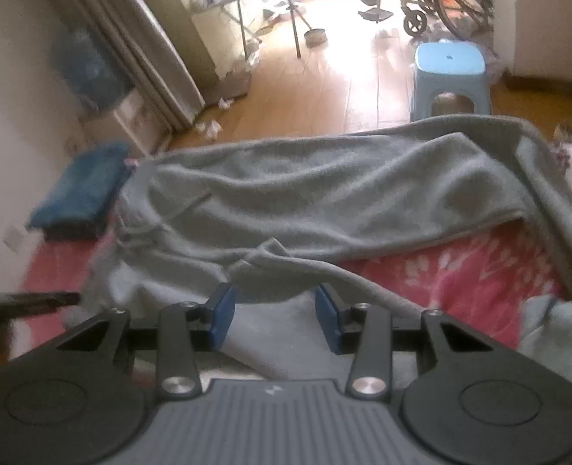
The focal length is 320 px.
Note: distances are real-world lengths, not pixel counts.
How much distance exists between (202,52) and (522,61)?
1578 mm

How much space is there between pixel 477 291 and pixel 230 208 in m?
0.321

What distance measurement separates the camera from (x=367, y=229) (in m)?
0.352

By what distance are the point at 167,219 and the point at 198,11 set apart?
1495 millimetres

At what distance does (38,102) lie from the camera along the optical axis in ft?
3.444

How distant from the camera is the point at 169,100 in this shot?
1399mm

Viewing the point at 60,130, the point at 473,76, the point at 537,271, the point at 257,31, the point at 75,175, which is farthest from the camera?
the point at 257,31

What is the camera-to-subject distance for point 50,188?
117.7cm

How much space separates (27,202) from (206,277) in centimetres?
123.4

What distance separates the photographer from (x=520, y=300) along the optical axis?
0.261 m

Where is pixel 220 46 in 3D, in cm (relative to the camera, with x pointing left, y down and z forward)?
(37.6, -108.9, 165.1)

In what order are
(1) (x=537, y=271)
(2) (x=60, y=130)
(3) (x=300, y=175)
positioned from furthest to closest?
(2) (x=60, y=130)
(3) (x=300, y=175)
(1) (x=537, y=271)

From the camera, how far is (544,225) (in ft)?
0.898

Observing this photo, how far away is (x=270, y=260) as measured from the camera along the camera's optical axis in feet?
1.159

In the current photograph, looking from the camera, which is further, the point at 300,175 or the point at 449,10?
the point at 449,10

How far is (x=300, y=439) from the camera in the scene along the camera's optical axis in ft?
0.149

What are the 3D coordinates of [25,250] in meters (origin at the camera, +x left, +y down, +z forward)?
(1.110, 0.088, 1.060)

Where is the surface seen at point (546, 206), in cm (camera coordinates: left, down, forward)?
(-29.8, -2.7, 28.2)

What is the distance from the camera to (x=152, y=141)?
1.468 metres

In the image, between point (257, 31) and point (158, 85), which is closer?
point (158, 85)

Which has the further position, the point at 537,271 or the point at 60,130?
the point at 60,130

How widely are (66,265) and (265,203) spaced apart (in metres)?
0.397

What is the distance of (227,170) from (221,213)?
0.274 ft
